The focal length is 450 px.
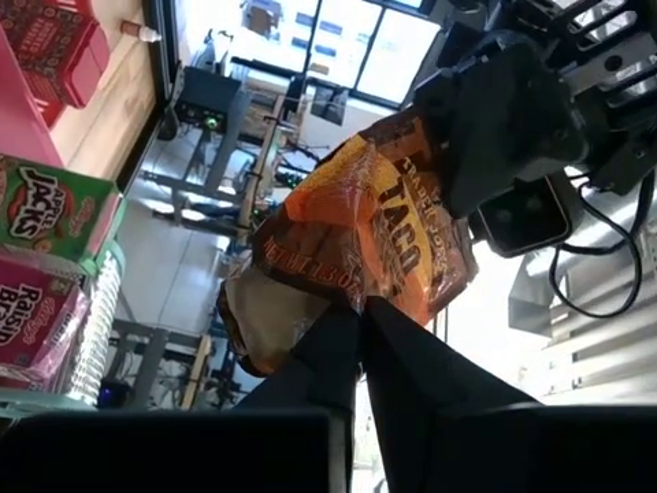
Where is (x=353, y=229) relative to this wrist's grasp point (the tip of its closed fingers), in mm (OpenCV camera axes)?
(-4, -22, 0)

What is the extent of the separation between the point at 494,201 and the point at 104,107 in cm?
53.7

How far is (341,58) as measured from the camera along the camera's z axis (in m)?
4.370

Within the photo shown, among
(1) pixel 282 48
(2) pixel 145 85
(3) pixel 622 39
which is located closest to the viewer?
(3) pixel 622 39

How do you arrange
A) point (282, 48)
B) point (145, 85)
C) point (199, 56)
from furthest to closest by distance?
point (282, 48), point (199, 56), point (145, 85)

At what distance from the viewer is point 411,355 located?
7.4 cm

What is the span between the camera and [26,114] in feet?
1.094

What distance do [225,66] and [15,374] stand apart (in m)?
4.324

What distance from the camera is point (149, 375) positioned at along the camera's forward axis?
9.361 ft

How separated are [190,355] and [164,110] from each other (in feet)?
9.197

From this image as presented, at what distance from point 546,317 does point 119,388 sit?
10.021 feet

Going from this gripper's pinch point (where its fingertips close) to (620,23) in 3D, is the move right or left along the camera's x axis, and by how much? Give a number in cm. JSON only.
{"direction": "right", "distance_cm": 11.4}

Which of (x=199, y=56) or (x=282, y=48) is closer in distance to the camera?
(x=199, y=56)

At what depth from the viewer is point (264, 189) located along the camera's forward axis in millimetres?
3830

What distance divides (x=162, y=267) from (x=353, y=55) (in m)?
2.759

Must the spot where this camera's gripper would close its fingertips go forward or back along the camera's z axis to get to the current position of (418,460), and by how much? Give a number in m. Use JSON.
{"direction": "back", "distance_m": 0.043}

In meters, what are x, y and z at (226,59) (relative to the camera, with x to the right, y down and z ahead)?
(-0.968, -1.774, 4.190)

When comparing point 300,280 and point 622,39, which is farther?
point 622,39

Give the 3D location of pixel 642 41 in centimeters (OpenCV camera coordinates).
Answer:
(12.2, -7.9, 17.0)

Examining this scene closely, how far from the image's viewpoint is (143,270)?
3.758 meters

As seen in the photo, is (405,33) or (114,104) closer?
(114,104)

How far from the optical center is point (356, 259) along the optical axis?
10.6 centimetres

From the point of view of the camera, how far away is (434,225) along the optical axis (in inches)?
5.88

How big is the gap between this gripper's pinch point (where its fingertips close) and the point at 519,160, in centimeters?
11.3

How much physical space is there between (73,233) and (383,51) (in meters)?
4.395

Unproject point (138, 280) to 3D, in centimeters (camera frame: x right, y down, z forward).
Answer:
(-160.1, 28.3, 374.1)

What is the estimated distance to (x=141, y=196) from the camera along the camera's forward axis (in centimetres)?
336.9
